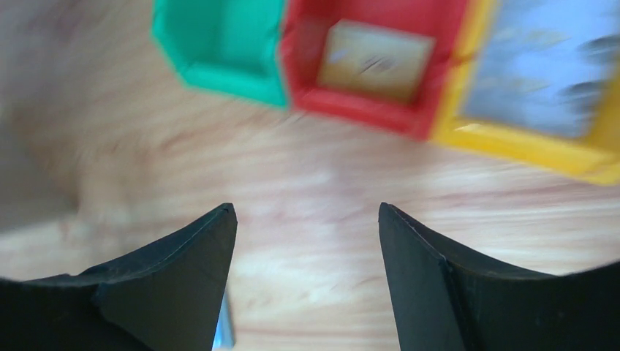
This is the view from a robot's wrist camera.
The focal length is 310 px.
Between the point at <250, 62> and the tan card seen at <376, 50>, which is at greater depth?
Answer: point at <250, 62>
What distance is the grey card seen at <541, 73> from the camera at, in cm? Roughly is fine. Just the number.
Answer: 24
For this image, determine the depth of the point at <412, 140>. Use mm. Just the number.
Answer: 279
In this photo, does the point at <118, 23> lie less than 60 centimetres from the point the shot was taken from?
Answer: yes
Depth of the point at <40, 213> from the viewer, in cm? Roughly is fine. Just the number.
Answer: 43
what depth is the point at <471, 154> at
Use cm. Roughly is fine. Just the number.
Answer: 26
